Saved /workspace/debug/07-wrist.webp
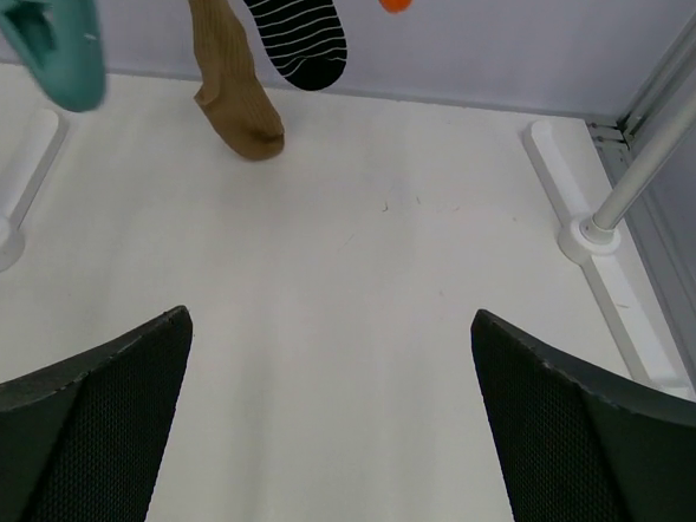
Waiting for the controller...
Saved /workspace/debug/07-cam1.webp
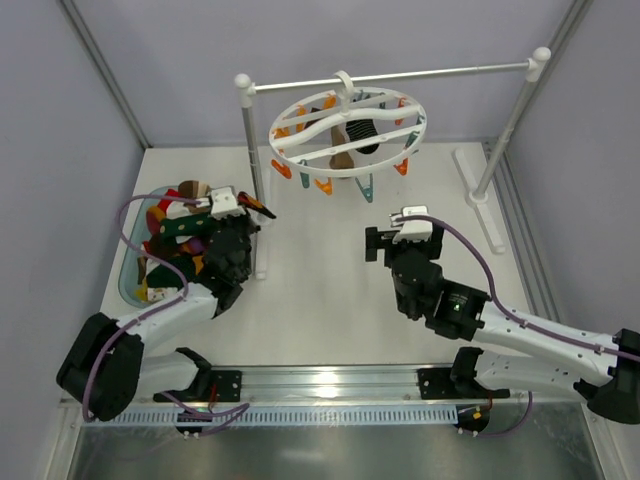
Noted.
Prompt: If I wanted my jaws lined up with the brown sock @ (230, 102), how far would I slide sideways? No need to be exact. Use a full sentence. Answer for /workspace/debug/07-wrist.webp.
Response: The left/right gap between the gripper fingers and the brown sock @ (230, 102) measures 0.11m left.

